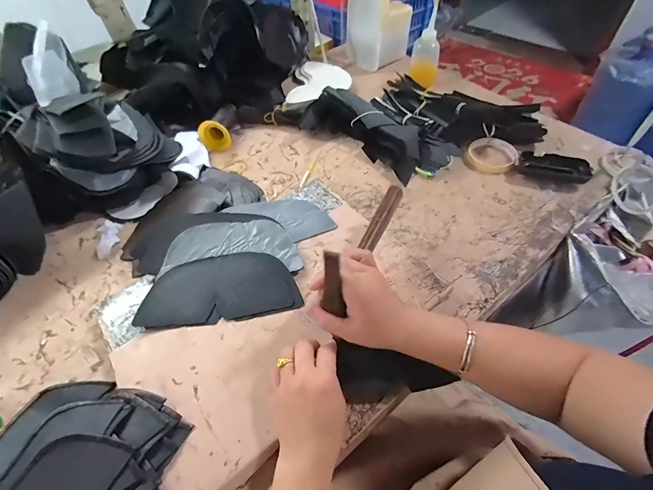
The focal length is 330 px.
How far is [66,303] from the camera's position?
48.5cm

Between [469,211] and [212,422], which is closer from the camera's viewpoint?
[212,422]

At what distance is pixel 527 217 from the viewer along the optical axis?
52.6cm

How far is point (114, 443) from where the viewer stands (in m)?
0.333

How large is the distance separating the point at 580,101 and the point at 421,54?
1.488 metres

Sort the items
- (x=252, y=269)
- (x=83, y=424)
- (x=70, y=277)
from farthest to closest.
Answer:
(x=70, y=277) → (x=252, y=269) → (x=83, y=424)

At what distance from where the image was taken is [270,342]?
1.351 feet

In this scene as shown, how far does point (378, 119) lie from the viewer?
64.4 centimetres

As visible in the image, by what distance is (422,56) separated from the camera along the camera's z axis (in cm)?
72.5

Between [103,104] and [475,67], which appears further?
[475,67]

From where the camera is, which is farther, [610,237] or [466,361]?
[610,237]

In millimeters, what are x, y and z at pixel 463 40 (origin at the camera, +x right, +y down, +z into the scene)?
(987, -1471, 2365)

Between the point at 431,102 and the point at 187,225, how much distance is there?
0.522 m

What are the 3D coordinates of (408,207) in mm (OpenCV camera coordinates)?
(139, -63, 559)

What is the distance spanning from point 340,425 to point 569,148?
63.6cm

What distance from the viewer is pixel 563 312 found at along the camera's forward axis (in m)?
0.576

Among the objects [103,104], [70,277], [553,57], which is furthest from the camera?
[553,57]

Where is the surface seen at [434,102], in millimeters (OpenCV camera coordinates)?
(217, -287, 661)

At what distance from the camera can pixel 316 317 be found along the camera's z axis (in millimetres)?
356

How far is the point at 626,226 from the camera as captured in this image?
0.578 meters

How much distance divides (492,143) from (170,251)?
0.597 metres

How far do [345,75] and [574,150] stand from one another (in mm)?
499

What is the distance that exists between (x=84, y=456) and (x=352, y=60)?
36.46 inches
